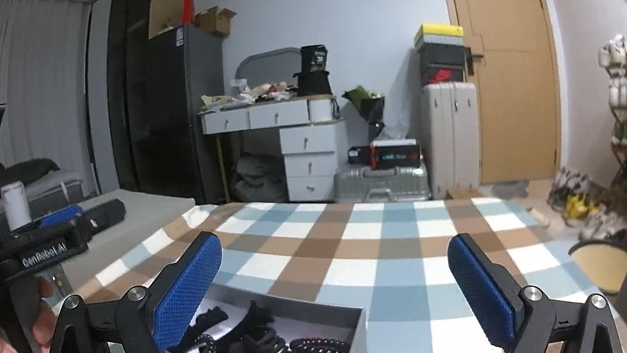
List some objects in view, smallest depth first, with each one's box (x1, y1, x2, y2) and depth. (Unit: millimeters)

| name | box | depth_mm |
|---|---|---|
| silver suitcase | [335, 163, 430, 203] | 1328 |
| silver suitcase | [420, 83, 480, 199] | 1370 |
| cardboard box | [414, 23, 464, 49] | 1381 |
| black bucket | [300, 45, 328, 72] | 1535 |
| white drawer dresser | [201, 98, 347, 202] | 1582 |
| black bucket | [294, 71, 332, 96] | 1585 |
| black refrigerator | [126, 25, 224, 204] | 1684 |
| cardboard box | [194, 6, 237, 36] | 1875 |

